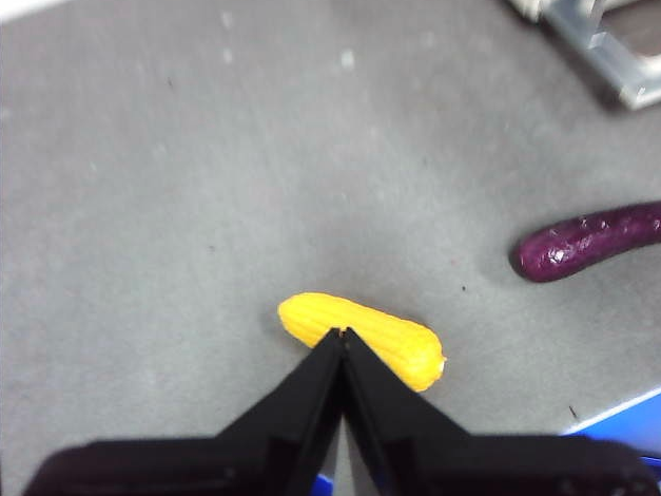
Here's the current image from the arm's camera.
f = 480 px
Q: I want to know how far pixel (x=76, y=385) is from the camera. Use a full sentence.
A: The estimated depth of pixel (x=76, y=385) from the camera is 16.3 in.
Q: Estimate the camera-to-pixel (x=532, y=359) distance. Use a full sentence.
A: From the viewpoint of this photo, pixel (x=532, y=359) is 14.1 in away.
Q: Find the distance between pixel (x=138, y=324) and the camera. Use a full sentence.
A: Pixel (x=138, y=324) lies at roughly 16.9 in from the camera.
